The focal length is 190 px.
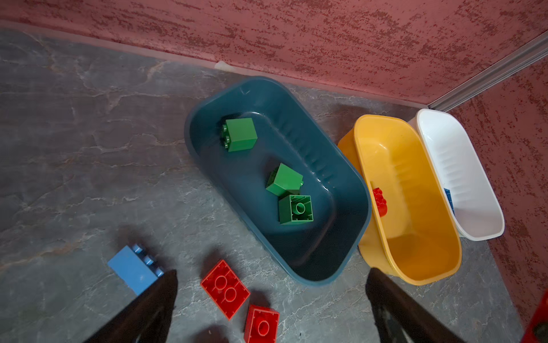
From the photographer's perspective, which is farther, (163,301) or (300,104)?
(300,104)

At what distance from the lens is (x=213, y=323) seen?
0.216m

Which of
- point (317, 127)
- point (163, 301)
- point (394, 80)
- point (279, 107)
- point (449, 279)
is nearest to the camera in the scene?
point (163, 301)

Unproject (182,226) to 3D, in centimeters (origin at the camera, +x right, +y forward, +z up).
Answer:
(-10.9, 23.6, -6.4)

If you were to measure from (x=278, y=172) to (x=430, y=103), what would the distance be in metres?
0.600

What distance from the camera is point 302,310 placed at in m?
0.254

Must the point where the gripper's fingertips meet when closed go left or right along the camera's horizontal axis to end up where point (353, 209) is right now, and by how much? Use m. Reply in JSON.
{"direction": "right", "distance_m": 0.120}

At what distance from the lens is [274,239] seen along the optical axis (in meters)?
0.265

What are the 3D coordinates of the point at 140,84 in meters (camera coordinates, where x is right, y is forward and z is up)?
(-0.187, 0.275, 0.115)

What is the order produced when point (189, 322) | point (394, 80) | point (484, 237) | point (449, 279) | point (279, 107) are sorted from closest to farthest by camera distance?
point (189, 322) < point (279, 107) < point (484, 237) < point (449, 279) < point (394, 80)

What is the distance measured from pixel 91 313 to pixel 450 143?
2.208 ft

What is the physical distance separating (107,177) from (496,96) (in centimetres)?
81.1

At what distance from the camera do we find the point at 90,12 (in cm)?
26.2

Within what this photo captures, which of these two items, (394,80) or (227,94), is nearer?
(227,94)

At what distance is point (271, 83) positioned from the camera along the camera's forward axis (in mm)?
274

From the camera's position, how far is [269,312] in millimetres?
217

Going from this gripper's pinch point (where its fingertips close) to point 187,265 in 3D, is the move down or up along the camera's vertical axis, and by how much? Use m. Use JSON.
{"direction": "down", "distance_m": 0.053}

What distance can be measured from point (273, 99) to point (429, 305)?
415 mm

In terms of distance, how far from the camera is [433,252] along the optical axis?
0.325 meters

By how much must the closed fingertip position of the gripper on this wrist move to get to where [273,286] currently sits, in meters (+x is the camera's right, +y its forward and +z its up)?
(0.002, 0.156, -0.090)

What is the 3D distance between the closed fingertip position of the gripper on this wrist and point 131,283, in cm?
16.2

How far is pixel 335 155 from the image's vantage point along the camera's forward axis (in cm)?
28.1

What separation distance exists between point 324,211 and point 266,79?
0.673ft

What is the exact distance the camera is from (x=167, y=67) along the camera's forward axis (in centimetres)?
29.8

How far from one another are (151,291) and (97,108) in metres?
0.269

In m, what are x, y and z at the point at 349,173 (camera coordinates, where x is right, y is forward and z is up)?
(0.112, 0.280, -0.004)
